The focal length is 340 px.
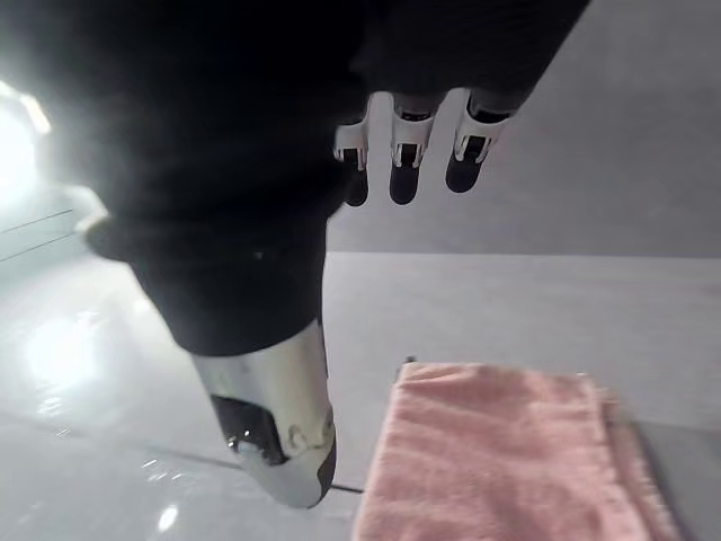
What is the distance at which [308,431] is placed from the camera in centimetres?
7.8

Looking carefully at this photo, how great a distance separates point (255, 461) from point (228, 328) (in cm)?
3.6

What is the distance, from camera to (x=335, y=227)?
4.083 feet

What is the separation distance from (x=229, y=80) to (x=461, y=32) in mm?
38

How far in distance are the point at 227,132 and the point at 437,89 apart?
0.147 feet

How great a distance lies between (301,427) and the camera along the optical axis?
7.6cm

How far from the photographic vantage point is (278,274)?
59mm

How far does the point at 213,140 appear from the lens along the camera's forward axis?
4.6 centimetres

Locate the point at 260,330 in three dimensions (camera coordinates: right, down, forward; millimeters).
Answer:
(-16, 9, 62)

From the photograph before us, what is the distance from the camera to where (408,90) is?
0.066 m

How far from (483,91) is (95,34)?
77 mm

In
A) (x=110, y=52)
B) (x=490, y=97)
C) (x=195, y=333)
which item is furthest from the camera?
(x=490, y=97)

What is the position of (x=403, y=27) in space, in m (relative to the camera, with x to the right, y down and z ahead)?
(0.008, -0.038, 0.051)

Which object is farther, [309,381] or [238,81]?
[309,381]

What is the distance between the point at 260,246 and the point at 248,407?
0.034 m

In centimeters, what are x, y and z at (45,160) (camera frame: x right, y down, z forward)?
(-4.2, -1.7, 4.6)

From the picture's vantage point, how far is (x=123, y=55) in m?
0.037

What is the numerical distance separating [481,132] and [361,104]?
0.288ft

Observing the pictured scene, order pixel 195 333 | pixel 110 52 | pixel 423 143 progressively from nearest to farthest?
1. pixel 110 52
2. pixel 195 333
3. pixel 423 143

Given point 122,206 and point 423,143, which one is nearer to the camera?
point 122,206

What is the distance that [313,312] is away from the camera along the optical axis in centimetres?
7.1

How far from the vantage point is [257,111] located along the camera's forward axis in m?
0.046

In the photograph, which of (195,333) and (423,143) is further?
(423,143)
